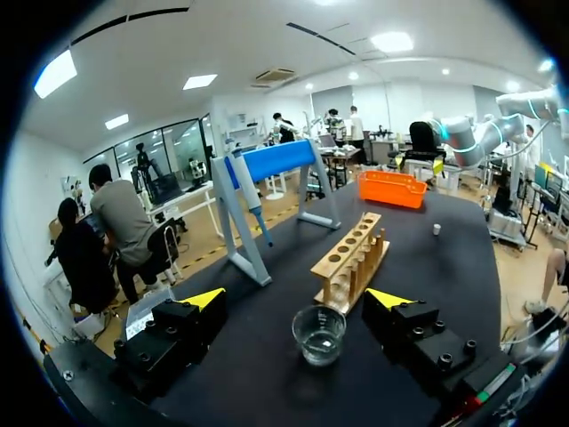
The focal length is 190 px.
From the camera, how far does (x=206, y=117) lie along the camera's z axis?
4457 millimetres

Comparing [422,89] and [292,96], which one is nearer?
[422,89]

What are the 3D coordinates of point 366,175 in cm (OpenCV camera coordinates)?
(33.4, -21.6, 80.7)

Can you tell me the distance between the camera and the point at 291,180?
4233mm

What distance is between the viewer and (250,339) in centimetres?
27.4

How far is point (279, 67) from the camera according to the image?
2.865 meters

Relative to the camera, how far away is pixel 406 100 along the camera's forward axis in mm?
3577

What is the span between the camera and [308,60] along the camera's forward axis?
8.840 ft

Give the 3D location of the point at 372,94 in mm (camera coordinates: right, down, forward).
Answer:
(2267, -3681, 4172)

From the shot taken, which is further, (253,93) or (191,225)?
(253,93)

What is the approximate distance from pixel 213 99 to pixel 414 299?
516.3cm

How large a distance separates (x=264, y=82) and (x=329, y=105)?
2.541 metres

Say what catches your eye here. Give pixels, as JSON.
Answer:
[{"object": "beaker", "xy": [319, 333]}]

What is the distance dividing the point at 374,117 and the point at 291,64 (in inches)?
116.25

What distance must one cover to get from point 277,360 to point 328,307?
0.406 ft

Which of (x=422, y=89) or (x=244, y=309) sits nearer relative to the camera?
(x=244, y=309)

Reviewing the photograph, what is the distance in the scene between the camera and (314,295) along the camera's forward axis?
34.9cm

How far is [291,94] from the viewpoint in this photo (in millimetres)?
5062
